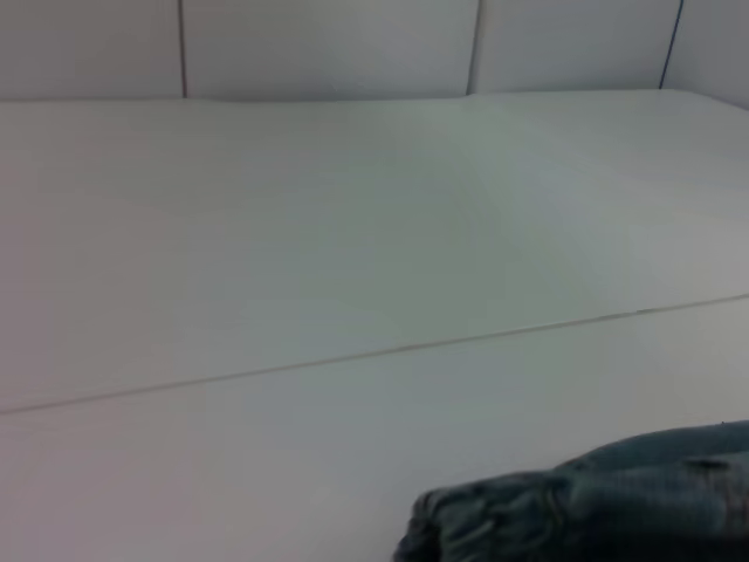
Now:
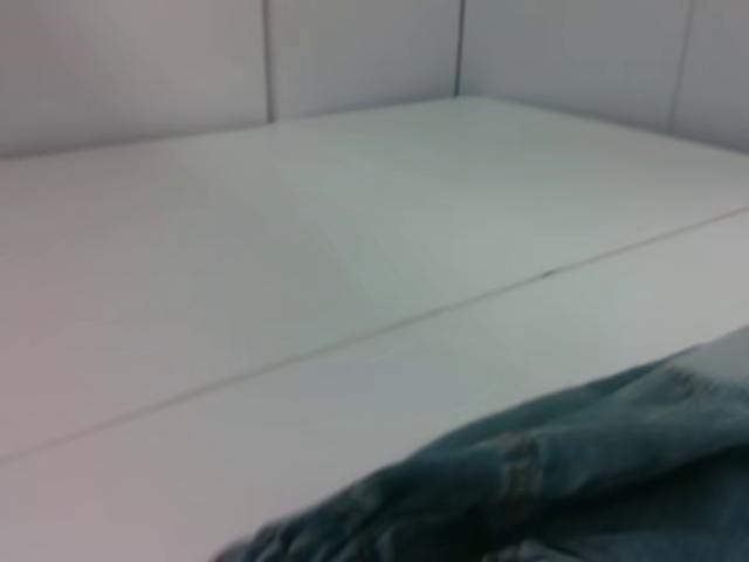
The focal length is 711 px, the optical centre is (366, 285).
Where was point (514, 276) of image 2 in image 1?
[722, 290]
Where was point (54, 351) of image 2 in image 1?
[284, 287]
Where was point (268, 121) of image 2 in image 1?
[467, 93]
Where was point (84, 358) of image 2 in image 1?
[310, 298]
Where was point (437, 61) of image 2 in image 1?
[647, 50]
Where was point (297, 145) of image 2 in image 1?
[495, 122]
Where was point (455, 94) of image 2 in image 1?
[660, 86]
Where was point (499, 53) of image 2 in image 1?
[717, 50]
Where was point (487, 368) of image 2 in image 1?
[691, 377]
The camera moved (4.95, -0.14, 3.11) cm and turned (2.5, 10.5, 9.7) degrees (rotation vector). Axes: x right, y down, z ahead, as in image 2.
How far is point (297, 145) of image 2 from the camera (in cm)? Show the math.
In image 1: (495, 122)
Lens distortion: small
Corrected for the turn = (495, 122) rotated by (-2.5, -10.5, -9.7) degrees = (337, 148)
Disparity in x = 337 - 297 = 40 px
Pixels from centre = 337 - 366 = -29 px
Depth = (focal length * move right - pixels from centre * move ahead) / disparity = (711 * 4.95 - (-29) * 3.11) / 40 = (3519.45 - (-90.19)) / 40 = 3609.64 / 40 = 90.2 cm
